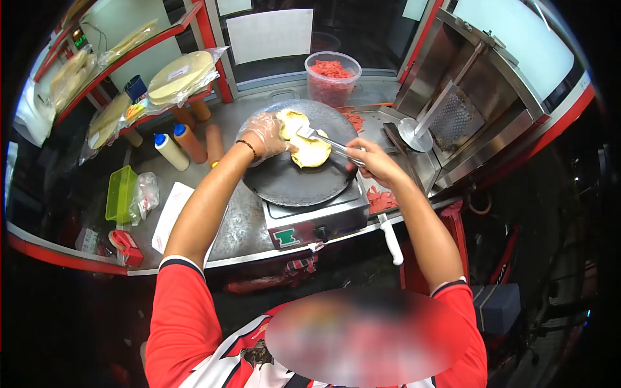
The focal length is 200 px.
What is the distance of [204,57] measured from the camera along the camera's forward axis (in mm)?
416

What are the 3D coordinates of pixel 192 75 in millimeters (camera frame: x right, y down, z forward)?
(-307, -317, 385)

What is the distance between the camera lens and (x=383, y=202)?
57.9 cm

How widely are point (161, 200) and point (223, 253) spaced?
1.127ft

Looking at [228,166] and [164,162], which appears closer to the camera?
[228,166]

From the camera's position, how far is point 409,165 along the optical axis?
0.618 m

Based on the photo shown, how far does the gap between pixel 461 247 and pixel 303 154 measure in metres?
0.745

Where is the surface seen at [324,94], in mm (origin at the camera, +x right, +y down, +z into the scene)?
(60, -377, 666)

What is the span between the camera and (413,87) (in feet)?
2.218

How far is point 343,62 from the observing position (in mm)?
673

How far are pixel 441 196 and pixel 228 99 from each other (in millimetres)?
969

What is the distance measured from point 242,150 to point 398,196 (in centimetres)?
32.8

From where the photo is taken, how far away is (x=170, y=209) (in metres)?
0.603

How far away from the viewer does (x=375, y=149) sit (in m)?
0.395

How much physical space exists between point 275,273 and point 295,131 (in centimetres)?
89.4

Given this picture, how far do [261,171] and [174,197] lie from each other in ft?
1.363

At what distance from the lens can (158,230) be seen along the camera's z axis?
1.869 ft

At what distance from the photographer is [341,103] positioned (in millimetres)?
722

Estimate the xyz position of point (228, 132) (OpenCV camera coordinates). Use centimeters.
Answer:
(-31.7, -25.5, 71.3)
